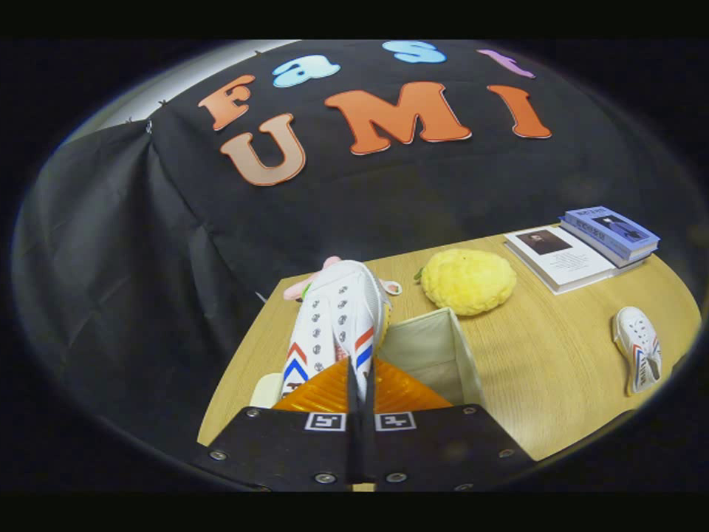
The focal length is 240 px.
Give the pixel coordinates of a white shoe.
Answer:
(336,326)

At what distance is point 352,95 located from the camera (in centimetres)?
51.5

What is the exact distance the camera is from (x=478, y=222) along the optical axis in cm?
68.7

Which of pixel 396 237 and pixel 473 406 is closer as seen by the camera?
pixel 473 406

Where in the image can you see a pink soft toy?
(300, 287)

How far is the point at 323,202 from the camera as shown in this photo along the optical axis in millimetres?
728

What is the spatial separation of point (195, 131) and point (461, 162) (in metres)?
0.91

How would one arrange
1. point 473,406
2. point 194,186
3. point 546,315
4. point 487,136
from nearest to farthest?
point 473,406 < point 546,315 < point 487,136 < point 194,186

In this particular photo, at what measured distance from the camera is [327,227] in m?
0.78

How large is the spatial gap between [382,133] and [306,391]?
27.48 inches

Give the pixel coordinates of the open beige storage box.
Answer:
(454, 351)

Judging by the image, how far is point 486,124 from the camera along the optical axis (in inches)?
19.87

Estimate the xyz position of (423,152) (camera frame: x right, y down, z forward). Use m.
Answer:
(0.191, -0.370, 0.595)

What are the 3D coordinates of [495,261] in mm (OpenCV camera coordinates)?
(242, -10, 368)

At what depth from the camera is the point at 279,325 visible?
570 millimetres

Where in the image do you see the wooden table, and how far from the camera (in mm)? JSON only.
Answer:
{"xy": [547, 370], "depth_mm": 232}

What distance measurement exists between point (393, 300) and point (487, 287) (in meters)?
0.23

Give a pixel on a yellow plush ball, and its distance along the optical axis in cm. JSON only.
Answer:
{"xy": [469, 281], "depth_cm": 35.6}

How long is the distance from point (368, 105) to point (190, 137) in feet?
2.11

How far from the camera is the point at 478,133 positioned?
1.733ft

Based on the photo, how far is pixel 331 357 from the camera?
0.455 feet
